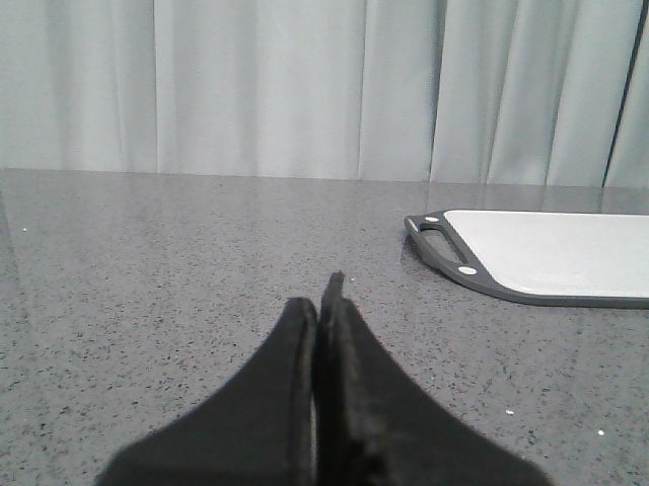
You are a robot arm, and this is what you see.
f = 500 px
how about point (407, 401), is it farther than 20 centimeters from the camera No.
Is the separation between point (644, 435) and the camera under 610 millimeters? Yes.
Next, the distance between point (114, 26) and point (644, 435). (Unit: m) 0.731
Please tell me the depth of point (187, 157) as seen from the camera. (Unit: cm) 75.8
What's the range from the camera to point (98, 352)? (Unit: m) 0.302
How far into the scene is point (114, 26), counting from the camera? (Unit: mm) 688
